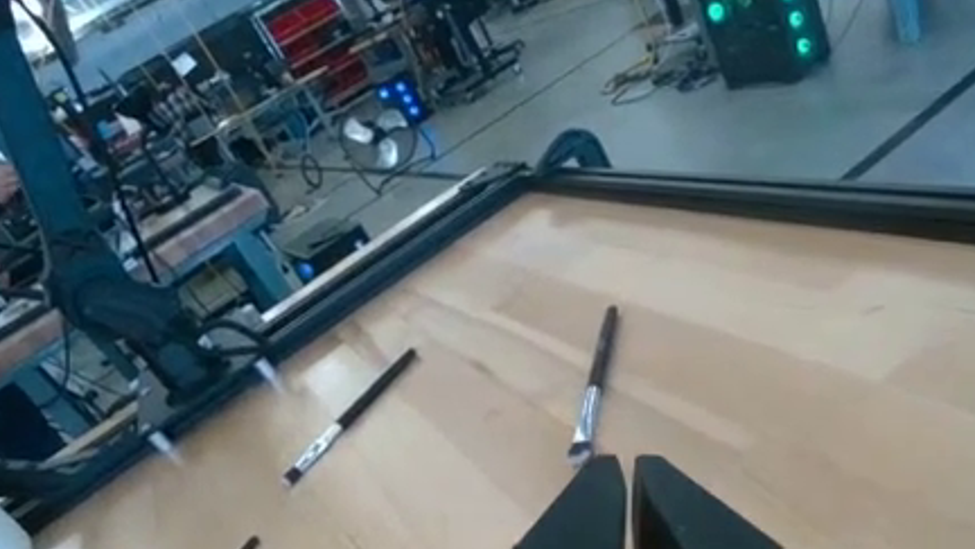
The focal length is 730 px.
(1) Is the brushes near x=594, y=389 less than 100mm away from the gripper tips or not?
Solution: nope
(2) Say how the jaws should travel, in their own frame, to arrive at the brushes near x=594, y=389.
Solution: 6mm right, 91mm down, 276mm forward
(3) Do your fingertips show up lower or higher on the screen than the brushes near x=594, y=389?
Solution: lower
